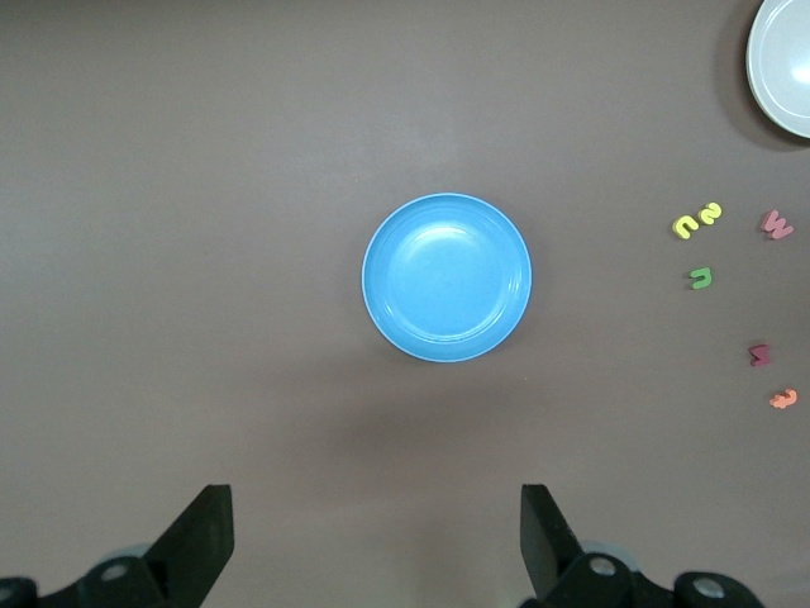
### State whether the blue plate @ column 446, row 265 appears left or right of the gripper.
right

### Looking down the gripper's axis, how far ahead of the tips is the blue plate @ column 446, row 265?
approx. 431 mm

